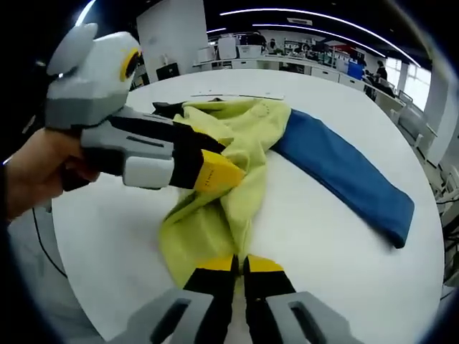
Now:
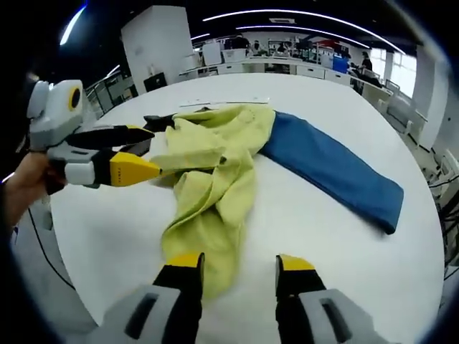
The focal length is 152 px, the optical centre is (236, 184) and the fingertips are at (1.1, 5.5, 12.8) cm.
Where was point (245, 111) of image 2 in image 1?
[259, 105]
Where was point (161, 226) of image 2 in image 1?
[160, 218]
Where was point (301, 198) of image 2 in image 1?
[312, 201]
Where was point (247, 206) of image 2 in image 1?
[255, 205]
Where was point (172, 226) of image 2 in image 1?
[169, 219]
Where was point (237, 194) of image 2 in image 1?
[245, 191]
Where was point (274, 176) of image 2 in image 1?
[286, 175]
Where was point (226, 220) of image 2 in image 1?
[231, 218]
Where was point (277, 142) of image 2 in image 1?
[291, 139]
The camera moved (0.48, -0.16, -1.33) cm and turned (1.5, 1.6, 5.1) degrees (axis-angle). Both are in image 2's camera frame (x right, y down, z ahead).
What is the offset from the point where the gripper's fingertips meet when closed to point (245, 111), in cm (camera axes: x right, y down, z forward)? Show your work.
Same point in image 1: (259, 105)
Lens distortion: small
Corrected for the turn = (259, 105) rotated by (-1.5, -1.6, -5.1) degrees = (248, 109)
Disparity in x = 248 - 245 = 3 px, too small to triangulate
Estimated depth ≈ 27.0 cm
Right of the camera ≈ 1.8 cm
Down from the camera ≈ -14.3 cm
Offset = (right, down, depth) - fingertips = (1.8, -14.3, 27.0) - (1.1, 5.5, 12.8) = (0.7, -19.8, 14.2) cm
Between the fingers? no
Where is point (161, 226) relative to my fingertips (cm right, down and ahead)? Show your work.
Same point in image 1: (160, 218)
Lens distortion: too large to triangulate
Estimated depth ≈ 15.9 cm
Right of the camera ≈ -8.8 cm
Down from the camera ≈ 4.9 cm
Offset = (right, down, depth) - fingertips = (-8.8, 4.9, 15.9) - (1.1, 5.5, 12.8) = (-9.9, -0.6, 3.1) cm
Between the fingers? no
